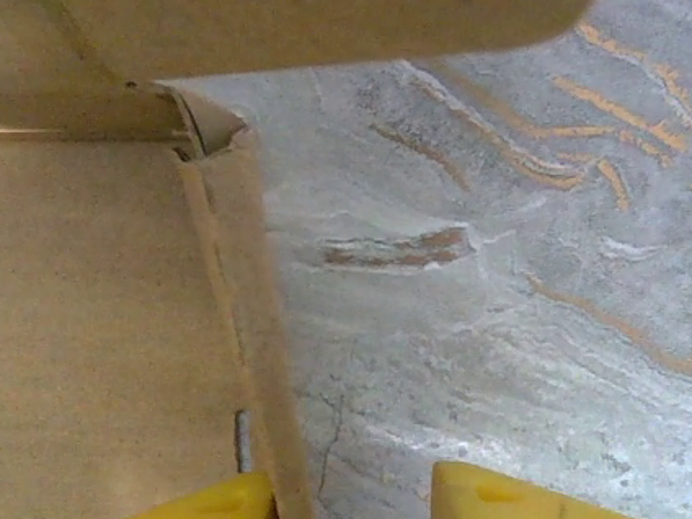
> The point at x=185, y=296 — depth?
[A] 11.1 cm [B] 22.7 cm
[A] 11.1 cm
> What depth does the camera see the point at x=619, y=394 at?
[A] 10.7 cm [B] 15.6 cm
[A] 10.7 cm
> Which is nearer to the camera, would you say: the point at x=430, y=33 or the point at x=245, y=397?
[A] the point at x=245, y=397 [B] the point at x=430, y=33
[B] the point at x=430, y=33
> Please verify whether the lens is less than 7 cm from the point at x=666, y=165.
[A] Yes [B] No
[B] No
